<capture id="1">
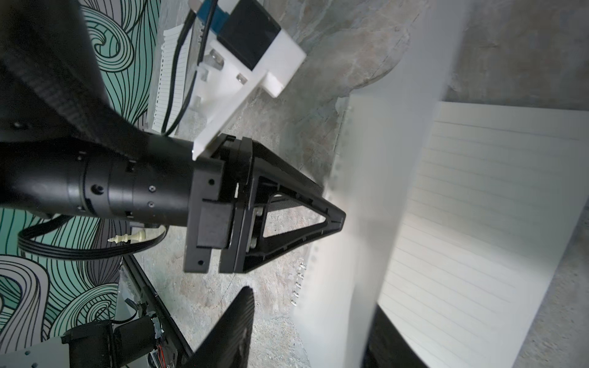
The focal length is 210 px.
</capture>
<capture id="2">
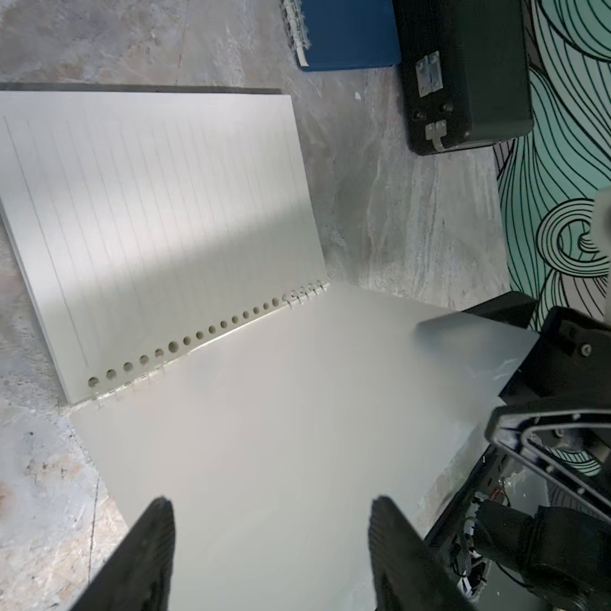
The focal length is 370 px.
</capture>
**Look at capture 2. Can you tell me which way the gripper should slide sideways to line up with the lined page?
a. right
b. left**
b. left

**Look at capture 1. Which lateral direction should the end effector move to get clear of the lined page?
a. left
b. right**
a. left

